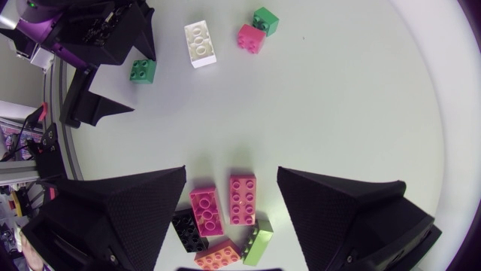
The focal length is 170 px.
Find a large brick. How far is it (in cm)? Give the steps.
Location: (242, 199)
Edge pixels: (229, 199), (255, 199)
Apparent size = 255 - 229 = 26 px
Actual size ~ 3.0 cm
Depth = focal length * actual size / apparent size = 170 * 3.0 / 26 = 19.6 cm
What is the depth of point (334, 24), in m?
0.224
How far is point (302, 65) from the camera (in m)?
0.219
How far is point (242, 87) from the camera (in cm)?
21.9
